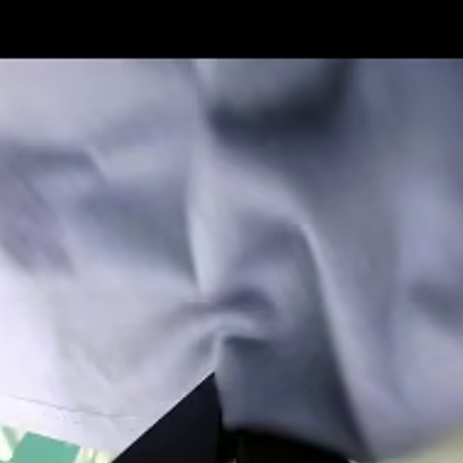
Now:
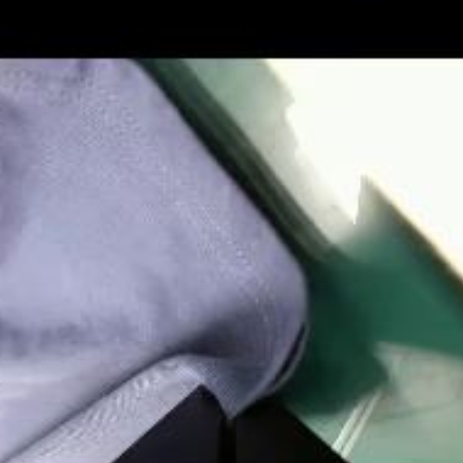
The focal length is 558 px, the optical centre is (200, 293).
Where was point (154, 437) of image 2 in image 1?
on the gripper
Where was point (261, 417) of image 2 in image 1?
on the gripper
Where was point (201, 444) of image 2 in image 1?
on the gripper
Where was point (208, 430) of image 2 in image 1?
on the gripper
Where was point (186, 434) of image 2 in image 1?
on the gripper
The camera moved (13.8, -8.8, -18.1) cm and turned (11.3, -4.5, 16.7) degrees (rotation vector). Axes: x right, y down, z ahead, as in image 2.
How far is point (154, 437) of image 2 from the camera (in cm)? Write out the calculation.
Match in image 1: it moves with the camera, so can't triangulate
Estimated depth: about 14.1 cm
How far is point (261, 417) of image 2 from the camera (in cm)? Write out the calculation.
Match in image 1: it moves with the camera, so can't triangulate
Estimated depth: about 15.3 cm
